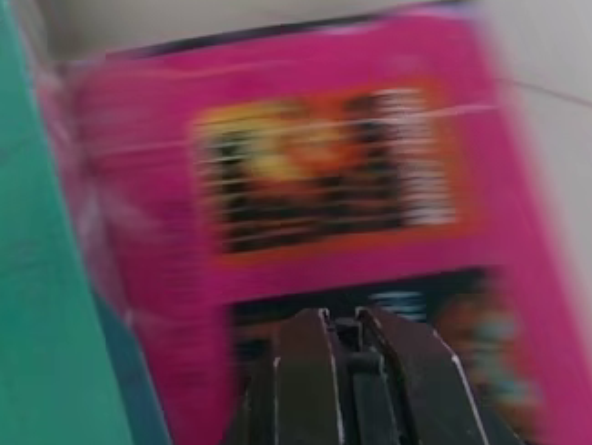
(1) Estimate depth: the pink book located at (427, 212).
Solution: 12.3 cm.
